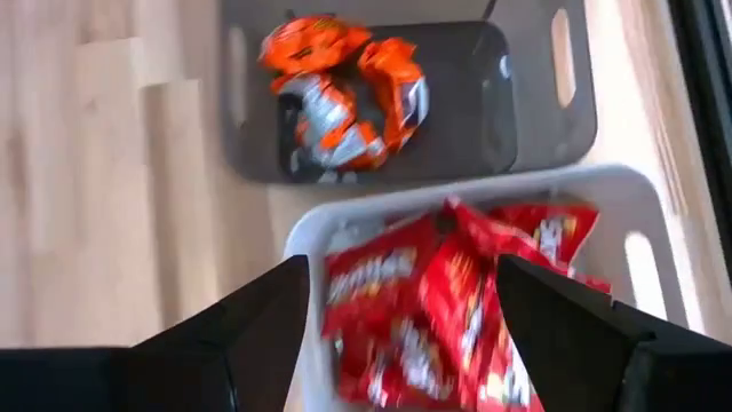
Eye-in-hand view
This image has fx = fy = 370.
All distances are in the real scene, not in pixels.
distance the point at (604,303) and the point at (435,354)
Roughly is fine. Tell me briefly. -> 14 cm or so.
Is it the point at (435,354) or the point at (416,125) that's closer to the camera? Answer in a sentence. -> The point at (435,354) is closer.
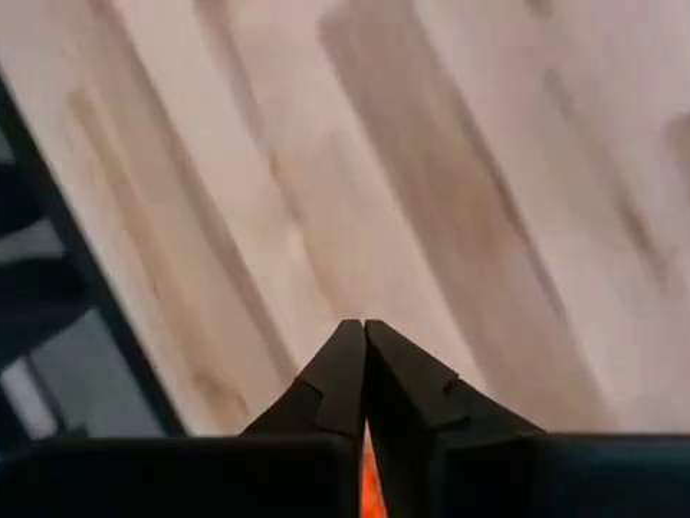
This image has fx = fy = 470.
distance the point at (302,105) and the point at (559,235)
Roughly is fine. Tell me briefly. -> 12 cm or so.
